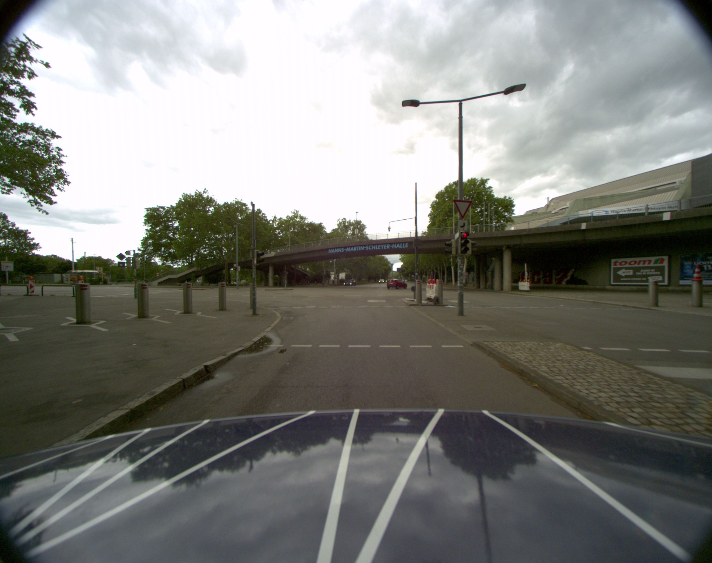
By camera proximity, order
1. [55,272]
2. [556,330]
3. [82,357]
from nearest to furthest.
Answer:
[82,357]
[556,330]
[55,272]

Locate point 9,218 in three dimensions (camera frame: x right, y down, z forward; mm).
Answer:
(-69737, -13218, 50061)

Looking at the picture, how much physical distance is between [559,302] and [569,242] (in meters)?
13.4

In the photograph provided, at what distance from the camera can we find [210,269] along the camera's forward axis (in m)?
48.8

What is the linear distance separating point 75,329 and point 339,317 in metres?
8.58

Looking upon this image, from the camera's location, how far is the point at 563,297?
19486 mm

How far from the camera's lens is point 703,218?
1797cm

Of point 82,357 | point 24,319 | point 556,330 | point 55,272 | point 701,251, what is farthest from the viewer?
point 55,272

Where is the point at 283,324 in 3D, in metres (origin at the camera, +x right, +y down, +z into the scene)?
(-2.86, 1.54, 9.67)

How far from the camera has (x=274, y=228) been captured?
55290mm

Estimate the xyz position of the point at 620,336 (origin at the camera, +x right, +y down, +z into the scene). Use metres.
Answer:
(7.16, 1.42, 6.79)

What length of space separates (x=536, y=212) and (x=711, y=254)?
63.6m

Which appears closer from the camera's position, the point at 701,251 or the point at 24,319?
the point at 24,319

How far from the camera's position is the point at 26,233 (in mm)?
51384

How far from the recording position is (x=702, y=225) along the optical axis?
18251mm

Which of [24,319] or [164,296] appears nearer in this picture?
[24,319]

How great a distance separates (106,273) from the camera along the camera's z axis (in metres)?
53.2

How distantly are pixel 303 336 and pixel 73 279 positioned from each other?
66.0 metres

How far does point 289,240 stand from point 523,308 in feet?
148

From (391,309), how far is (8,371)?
1141 centimetres

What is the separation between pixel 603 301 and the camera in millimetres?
16084

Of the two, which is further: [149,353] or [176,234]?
[176,234]

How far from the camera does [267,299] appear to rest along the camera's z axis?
1916 centimetres
